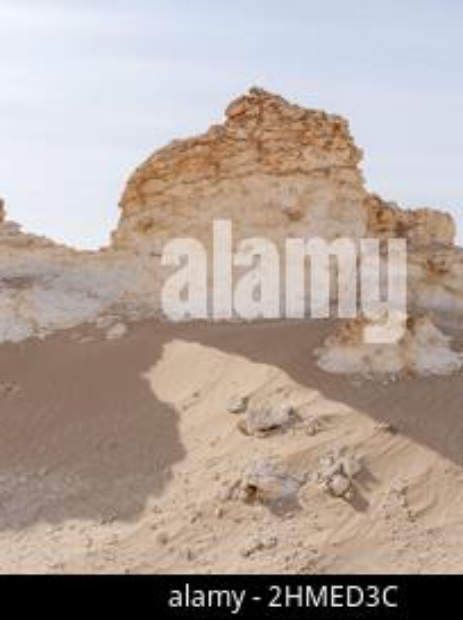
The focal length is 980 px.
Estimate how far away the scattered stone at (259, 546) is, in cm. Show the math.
Edges: (240, 552), (278, 538)
Actual span ≈ 28.7 cm
Apparent span = sqrt((278 - 240)^2 + (552 - 538)^2) = 40 px
Depth = focal length * actual span / apparent span = 980 * 28.7 / 40 = 703.1 cm
